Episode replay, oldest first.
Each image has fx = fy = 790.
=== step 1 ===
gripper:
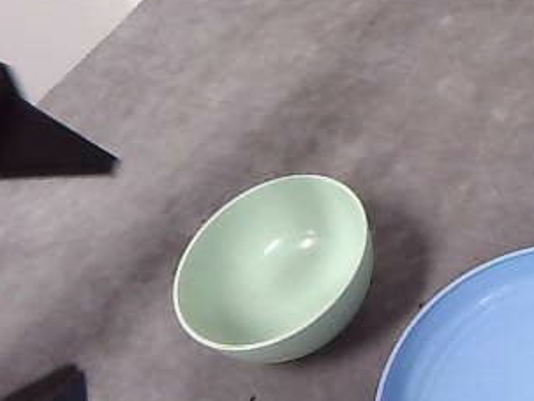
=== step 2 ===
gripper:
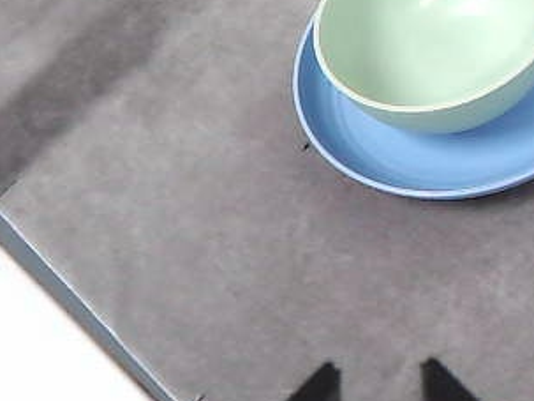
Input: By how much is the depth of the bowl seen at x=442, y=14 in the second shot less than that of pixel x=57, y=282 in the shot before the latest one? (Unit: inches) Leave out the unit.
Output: 8.3
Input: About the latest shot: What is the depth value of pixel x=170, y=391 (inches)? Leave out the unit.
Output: 16.7
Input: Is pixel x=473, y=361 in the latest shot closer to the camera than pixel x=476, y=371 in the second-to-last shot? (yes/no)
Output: Yes.
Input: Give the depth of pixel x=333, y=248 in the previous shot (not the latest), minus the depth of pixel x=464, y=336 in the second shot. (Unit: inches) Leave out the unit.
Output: 6.2
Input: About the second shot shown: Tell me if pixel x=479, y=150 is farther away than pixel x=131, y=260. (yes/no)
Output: No.
